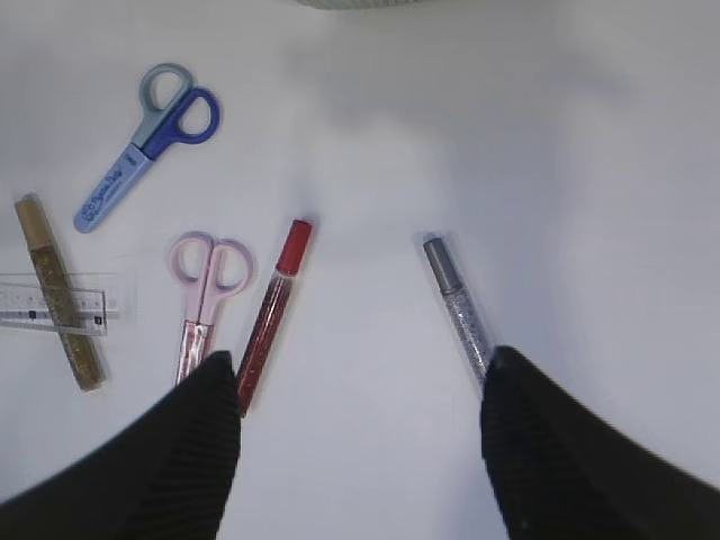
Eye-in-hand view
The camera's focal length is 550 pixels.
(1) Camera distance of the red glue at (272, 308)?
Solution: approximately 338 mm
(2) Identify whichever of the point at (685, 235) and the point at (154, 401) lies farther from the camera.
Solution: the point at (154, 401)
(3) The point at (154, 401) is how far from the red glue at (272, 308)?
Solution: approximately 109 mm
(4) Let me know the depth of the point at (512, 385).
Solution: approximately 99 mm
(5) How much is the distance from the point at (72, 72) to the point at (685, 235)?
Solution: approximately 380 mm
(6) Is the point at (180, 154) less than 800 mm away from where the picture was taken?
Solution: yep
(7) Give the depth of the point at (290, 502) relative to the camera.
Solution: approximately 363 mm
(8) What's the range from the camera to the point at (72, 72)?
Solution: approximately 351 mm
